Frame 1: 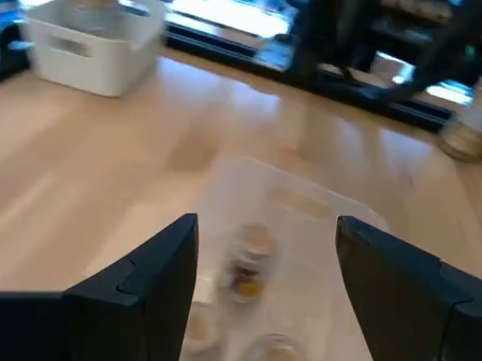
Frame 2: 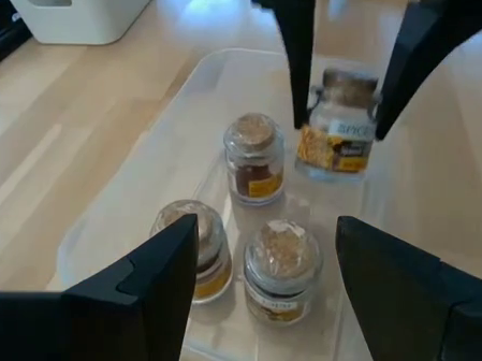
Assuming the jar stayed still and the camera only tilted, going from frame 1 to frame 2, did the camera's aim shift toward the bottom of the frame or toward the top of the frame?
Toward the bottom of the frame

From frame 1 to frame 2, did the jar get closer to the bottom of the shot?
No

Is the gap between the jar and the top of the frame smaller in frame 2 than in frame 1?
Yes

